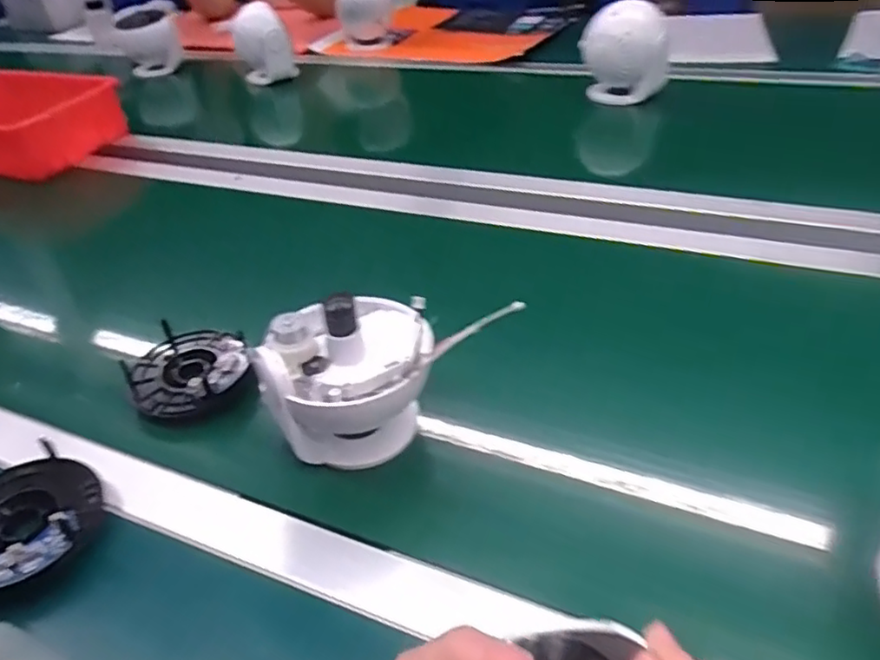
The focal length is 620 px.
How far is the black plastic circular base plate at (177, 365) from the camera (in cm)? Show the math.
Opposite edges: (120, 365), (251, 365)
Real size: about 11.1 cm
Apparent size = 251 - 120 = 131 px
Depth = focal length * real size / apparent size = 620 * 11.1 / 131 = 52.5 cm
